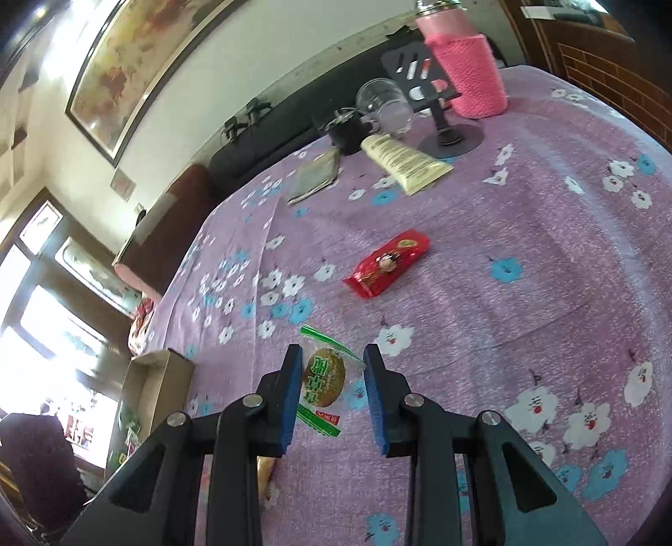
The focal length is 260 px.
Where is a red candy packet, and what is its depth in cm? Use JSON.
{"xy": [383, 266], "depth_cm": 17.7}
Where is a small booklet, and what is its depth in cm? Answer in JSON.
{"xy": [316, 175], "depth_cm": 37.1}
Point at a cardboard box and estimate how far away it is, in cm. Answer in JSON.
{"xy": [148, 385], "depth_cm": 32.8}
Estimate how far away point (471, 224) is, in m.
0.17
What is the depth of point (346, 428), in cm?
13.9
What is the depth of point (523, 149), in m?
0.16
